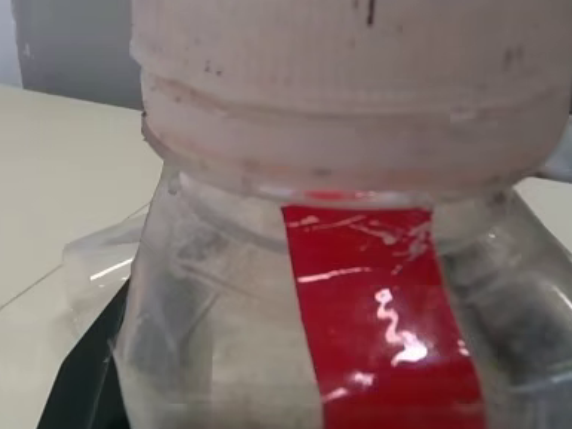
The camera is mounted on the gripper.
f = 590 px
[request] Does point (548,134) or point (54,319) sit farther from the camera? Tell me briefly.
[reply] Comparing point (54,319) and point (548,134), the more distant object is point (54,319).
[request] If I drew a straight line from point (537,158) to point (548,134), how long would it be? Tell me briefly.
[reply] Measured point to point, point (537,158) and point (548,134) are 0.3 cm apart.
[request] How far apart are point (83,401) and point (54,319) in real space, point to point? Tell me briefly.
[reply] The distance of point (83,401) from point (54,319) is about 27.7 cm.
